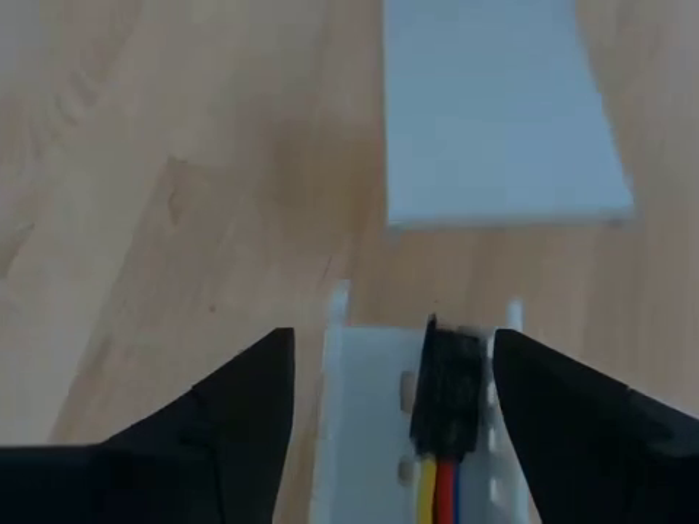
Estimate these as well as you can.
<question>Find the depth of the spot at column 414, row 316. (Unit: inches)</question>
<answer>6.8 in</answer>
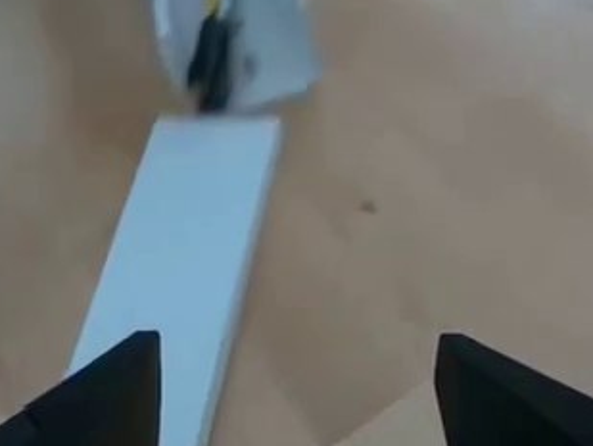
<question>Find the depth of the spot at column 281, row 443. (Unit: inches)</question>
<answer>7.2 in</answer>
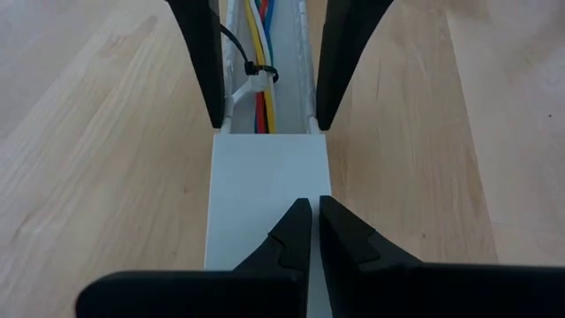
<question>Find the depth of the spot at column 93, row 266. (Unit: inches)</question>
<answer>5.6 in</answer>
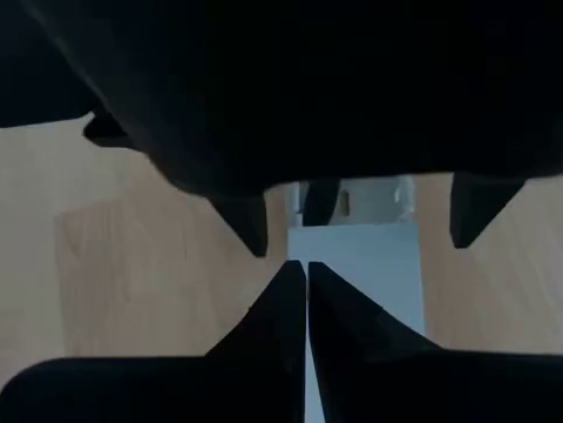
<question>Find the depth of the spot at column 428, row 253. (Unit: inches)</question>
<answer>7.6 in</answer>
